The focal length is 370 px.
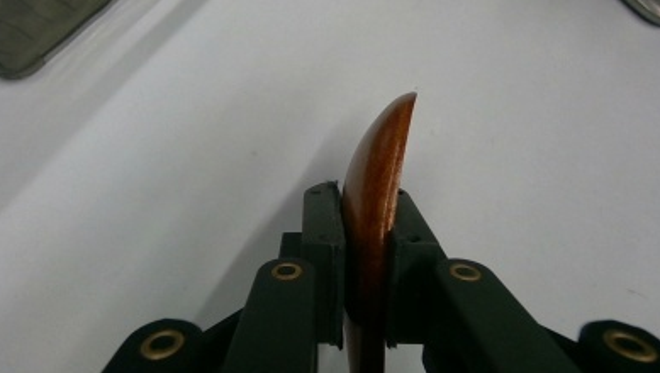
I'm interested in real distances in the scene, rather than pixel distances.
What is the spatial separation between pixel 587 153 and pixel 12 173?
0.216 m

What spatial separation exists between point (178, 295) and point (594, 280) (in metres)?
0.141

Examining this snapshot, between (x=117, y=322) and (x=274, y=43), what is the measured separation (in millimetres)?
120

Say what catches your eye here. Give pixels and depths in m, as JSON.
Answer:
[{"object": "wooden spoon", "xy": [377, 173], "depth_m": 0.083}]

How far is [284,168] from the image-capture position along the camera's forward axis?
0.134 metres

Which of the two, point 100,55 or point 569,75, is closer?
point 100,55

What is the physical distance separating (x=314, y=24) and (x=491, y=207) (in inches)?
4.21

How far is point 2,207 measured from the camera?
117 millimetres

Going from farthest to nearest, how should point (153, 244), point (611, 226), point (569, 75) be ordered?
1. point (569, 75)
2. point (611, 226)
3. point (153, 244)

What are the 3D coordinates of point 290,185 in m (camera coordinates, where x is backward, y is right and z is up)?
(-0.132, -0.014, 0.000)

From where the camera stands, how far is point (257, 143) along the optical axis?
5.39 inches

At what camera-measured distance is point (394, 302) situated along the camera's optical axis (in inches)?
2.94

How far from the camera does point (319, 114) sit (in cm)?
14.5

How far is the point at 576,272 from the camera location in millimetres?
131

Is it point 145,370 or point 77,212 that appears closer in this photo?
point 145,370

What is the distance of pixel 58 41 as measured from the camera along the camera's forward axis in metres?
0.139

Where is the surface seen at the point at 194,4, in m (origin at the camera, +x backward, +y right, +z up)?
(-0.161, -0.060, 0.080)

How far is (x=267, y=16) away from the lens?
162 mm
